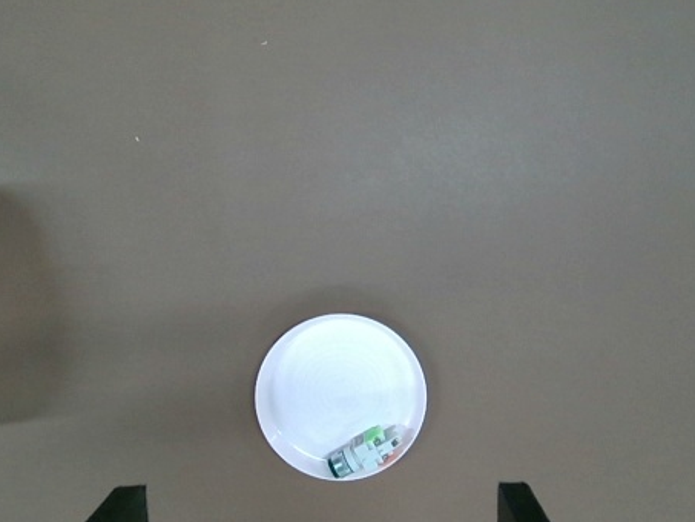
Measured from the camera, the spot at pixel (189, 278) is 644 mm away.
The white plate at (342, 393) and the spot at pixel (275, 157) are 265 mm apart.
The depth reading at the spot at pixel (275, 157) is 634 mm.
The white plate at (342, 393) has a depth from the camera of 649 mm.
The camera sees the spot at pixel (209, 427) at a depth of 656 mm.
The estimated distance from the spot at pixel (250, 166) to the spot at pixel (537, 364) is 379 mm.
